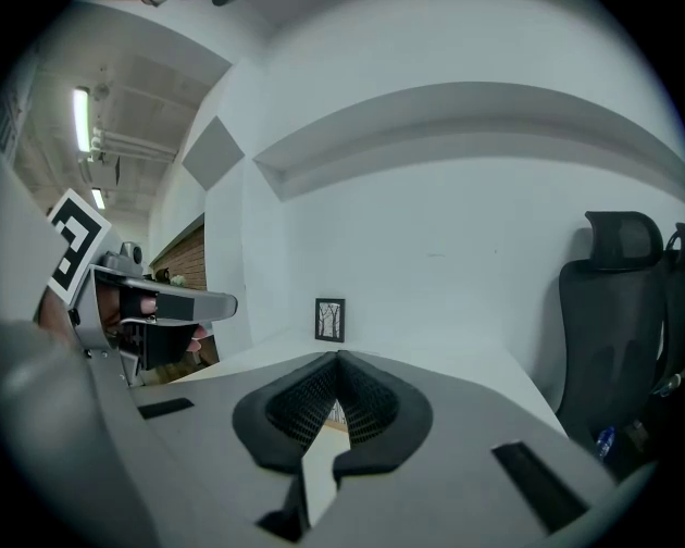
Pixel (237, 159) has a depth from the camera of 50.7 cm.
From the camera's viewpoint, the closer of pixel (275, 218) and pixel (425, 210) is pixel (425, 210).
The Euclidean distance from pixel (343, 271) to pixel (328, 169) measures 38.7 cm.
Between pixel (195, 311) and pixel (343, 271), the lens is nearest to pixel (195, 311).
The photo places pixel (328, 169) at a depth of 55.2 cm.
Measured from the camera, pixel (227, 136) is 42.7 cm away.
